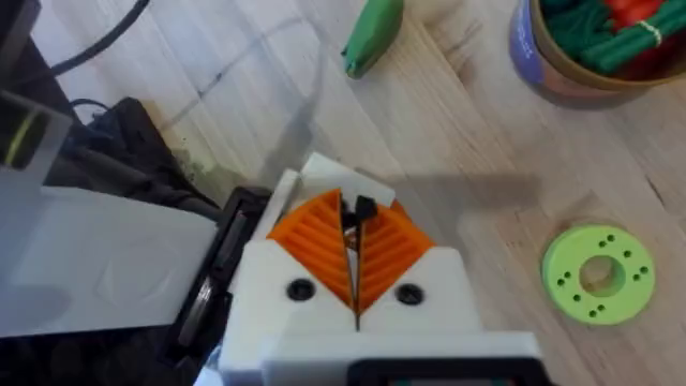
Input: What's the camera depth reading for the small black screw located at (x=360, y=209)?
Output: About 180 mm.
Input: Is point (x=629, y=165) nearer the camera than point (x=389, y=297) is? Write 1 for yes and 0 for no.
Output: 0
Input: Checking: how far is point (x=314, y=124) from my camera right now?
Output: Roughly 395 mm.
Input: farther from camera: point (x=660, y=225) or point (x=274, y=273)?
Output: The more distant is point (x=660, y=225).
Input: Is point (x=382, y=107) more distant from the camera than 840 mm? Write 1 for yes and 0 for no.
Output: 0
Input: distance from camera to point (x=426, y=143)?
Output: Maybe 380 mm.
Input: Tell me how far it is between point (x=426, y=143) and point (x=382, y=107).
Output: About 55 mm apart.
